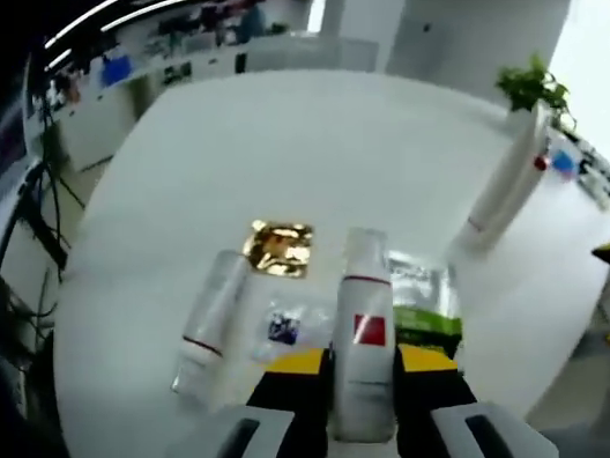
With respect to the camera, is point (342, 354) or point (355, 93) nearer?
point (342, 354)

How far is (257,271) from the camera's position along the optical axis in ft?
0.713

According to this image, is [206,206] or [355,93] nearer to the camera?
[206,206]

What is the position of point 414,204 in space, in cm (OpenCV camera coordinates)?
(13.8, -3.3, 28.9)

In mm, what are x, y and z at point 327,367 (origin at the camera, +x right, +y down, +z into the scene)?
(8, 59, 93)

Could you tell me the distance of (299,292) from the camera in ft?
0.667

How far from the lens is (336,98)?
0.573 meters

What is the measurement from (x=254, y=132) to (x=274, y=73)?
58.5cm

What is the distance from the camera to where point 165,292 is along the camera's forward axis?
0.650ft

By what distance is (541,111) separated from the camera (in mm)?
113

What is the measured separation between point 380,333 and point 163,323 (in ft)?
0.593

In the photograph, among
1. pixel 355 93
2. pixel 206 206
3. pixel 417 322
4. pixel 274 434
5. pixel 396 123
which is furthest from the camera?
pixel 355 93

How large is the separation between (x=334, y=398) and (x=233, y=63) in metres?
2.279

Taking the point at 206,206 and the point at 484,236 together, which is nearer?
the point at 484,236

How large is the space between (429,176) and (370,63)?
1815 mm

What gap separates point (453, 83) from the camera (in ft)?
6.581

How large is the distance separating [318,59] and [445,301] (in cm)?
122.7

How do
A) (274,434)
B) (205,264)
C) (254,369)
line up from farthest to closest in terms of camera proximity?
(205,264)
(254,369)
(274,434)

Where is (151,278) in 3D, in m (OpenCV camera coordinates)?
(-0.155, 0.044, 0.207)

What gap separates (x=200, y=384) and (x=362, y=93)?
757 millimetres

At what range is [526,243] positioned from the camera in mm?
249

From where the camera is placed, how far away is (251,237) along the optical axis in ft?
0.800

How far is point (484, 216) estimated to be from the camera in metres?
0.205
